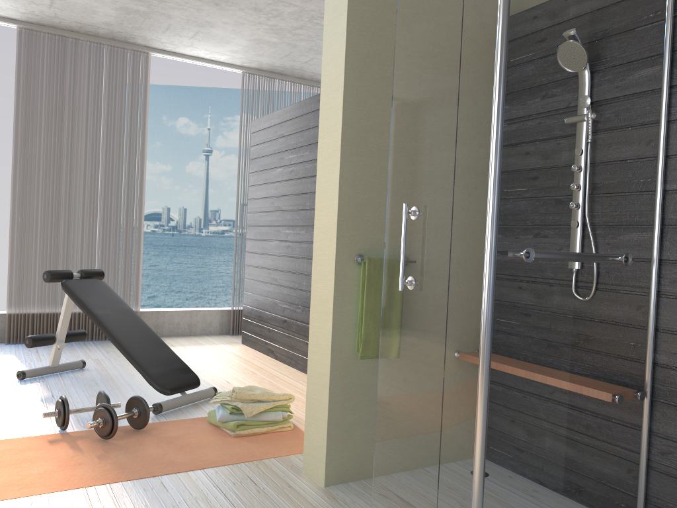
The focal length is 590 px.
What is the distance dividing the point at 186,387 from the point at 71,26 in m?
3.43

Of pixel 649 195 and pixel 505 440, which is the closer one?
pixel 505 440

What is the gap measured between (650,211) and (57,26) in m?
4.98

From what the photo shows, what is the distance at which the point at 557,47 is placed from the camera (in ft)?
5.94

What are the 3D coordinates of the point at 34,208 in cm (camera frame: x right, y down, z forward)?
(-266, -40, 512)

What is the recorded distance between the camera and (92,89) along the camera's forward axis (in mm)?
5318

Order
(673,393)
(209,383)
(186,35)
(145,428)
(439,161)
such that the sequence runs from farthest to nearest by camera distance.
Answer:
(186,35), (209,383), (145,428), (673,393), (439,161)

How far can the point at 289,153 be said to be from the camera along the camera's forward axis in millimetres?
4866

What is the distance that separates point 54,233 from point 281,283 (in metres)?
2.12

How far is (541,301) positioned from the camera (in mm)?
1821

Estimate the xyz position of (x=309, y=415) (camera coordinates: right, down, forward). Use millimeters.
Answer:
(-129, 707, 2576)

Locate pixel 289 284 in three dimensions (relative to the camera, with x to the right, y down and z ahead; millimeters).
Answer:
(-403, 246, 4797)

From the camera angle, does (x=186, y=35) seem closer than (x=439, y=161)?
No

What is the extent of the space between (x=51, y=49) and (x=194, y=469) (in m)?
4.20

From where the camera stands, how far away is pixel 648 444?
2142mm

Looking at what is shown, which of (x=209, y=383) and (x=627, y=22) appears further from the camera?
(x=209, y=383)

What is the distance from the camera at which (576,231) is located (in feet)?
6.21

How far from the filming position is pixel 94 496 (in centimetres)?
226

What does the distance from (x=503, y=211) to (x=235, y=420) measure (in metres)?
1.93

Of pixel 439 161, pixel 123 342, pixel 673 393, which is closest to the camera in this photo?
pixel 439 161

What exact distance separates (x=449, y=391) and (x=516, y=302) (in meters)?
0.35

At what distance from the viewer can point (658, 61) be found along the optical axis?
2079 millimetres

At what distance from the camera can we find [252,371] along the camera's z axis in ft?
14.8
